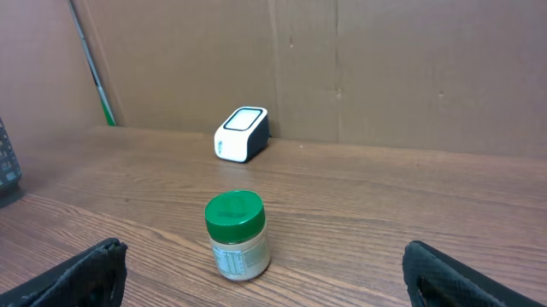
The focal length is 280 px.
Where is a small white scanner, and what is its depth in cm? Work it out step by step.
Pixel: (242, 136)
Edges: (214, 134), (269, 134)
Apparent size = 269 - 214 = 55 px
Actual size: about 12.5 cm
Distance from the camera = focal length * actual size / apparent size = 280 * 12.5 / 55 = 63.6 cm
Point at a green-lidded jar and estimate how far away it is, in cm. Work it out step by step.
Pixel: (234, 210)
Edges: (231, 191), (245, 280)
Apparent size = sqrt((245 - 231)^2 + (280 - 191)^2) = 90 px
Actual size: about 10.2 cm
Distance from the camera = focal length * actual size / apparent size = 280 * 10.2 / 90 = 31.7 cm
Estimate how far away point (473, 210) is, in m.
0.39
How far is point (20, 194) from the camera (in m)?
0.57
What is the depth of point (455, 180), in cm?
45.7
